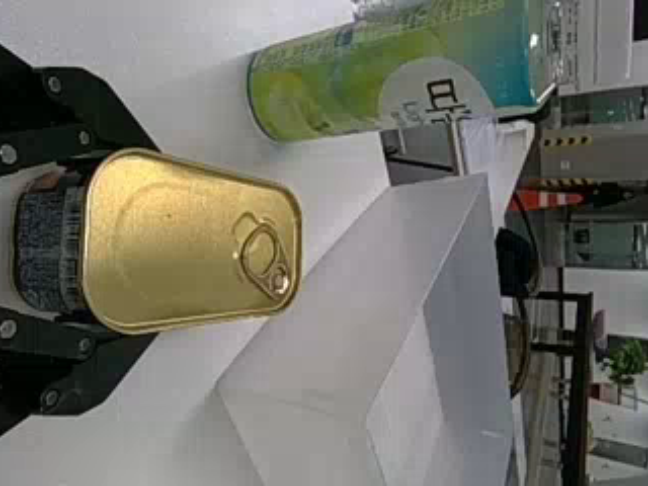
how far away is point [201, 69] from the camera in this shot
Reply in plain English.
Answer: It's about 217 mm away.
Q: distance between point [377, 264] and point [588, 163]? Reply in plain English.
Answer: Somewhere around 7545 mm.
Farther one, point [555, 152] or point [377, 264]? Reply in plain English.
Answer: Point [555, 152] is more distant.
